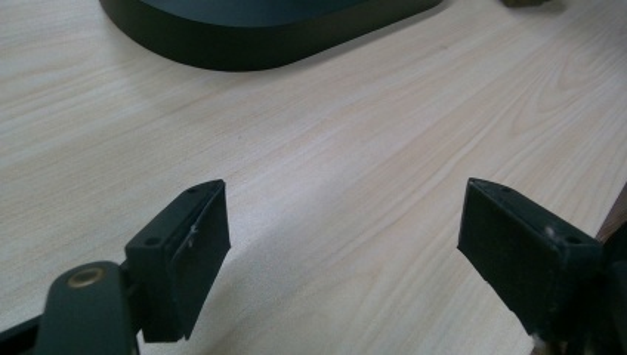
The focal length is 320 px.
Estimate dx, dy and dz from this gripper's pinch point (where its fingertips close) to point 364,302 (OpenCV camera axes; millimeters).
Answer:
(12, 45, 22)

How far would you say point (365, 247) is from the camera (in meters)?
0.148

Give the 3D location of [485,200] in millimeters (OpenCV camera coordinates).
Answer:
(45, 6, 83)

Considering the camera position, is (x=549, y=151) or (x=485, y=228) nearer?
(x=485, y=228)

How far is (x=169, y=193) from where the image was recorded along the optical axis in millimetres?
139

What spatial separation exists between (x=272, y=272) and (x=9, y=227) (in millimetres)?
100

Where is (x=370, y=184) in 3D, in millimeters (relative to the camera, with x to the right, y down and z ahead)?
(29, 3, 165)

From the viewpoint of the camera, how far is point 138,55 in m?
0.170

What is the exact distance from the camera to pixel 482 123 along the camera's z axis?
20.7 centimetres

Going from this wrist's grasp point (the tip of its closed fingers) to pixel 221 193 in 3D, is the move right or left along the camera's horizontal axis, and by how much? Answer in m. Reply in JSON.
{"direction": "left", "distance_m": 0.036}

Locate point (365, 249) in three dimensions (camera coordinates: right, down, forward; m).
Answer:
(0.024, 0.033, 0.148)

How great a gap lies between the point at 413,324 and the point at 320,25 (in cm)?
16.0

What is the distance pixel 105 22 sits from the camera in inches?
6.89

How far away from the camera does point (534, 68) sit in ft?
0.830

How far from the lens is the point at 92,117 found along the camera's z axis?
14.8 centimetres

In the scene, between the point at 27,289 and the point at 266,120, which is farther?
the point at 266,120

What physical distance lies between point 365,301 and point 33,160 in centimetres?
15.1

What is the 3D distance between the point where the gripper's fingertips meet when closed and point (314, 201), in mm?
41

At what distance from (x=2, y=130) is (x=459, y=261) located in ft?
0.697

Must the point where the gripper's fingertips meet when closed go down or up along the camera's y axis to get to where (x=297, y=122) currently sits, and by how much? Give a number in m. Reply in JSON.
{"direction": "up", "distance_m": 0.038}

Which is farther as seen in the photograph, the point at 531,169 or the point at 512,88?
the point at 512,88

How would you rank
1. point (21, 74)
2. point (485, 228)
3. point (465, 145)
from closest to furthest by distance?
point (485, 228) → point (21, 74) → point (465, 145)

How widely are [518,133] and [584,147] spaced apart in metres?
0.053

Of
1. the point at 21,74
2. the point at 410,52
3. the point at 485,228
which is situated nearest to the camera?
the point at 485,228

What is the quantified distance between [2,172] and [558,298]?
18.7 centimetres

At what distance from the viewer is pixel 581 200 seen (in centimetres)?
19.3

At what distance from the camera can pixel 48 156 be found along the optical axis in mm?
135
